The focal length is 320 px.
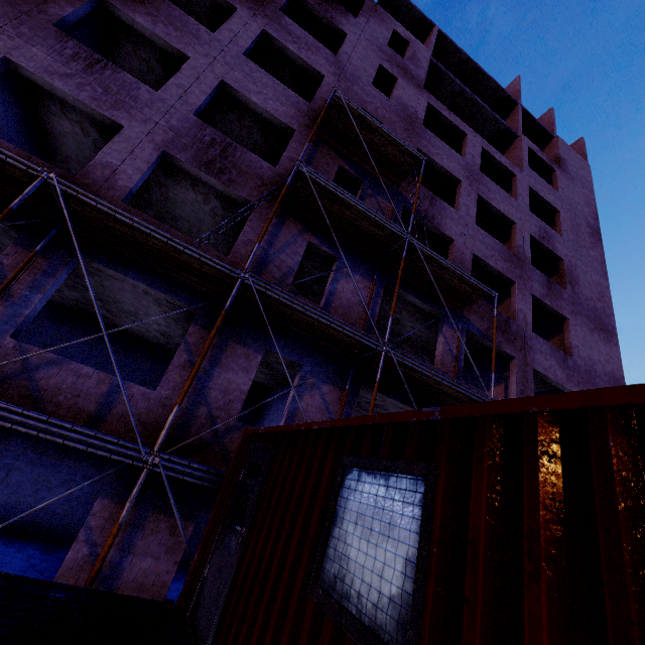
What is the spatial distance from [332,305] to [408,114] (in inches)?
465

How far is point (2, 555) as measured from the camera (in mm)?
9438

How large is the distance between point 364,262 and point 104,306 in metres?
9.56

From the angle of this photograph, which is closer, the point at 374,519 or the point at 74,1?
the point at 374,519

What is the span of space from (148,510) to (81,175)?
26.3 ft

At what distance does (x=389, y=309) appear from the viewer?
46.1 ft

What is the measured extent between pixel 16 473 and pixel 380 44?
81.0 ft

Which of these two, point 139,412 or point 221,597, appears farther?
point 139,412

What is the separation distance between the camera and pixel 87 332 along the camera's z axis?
45.5 ft

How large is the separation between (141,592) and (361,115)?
14363mm

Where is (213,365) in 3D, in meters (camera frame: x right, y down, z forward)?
(-2.72, 1.07, 8.03)

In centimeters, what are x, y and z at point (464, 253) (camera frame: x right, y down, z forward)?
(626, -305, 1426)

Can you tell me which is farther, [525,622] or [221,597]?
[221,597]

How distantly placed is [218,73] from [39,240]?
824 cm

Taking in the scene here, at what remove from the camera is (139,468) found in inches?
265

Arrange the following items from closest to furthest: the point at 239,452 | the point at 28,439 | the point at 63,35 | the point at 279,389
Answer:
1. the point at 239,452
2. the point at 28,439
3. the point at 63,35
4. the point at 279,389

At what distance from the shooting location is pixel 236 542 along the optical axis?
3844 mm

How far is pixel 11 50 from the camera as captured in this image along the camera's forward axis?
8.20m

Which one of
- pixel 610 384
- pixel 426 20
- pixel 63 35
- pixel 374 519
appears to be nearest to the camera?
pixel 374 519

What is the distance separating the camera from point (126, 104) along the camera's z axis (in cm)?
918

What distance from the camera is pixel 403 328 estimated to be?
15.0 metres

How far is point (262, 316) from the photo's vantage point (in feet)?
29.6

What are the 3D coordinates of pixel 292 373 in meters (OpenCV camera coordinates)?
(-1.14, 1.94, 12.32)
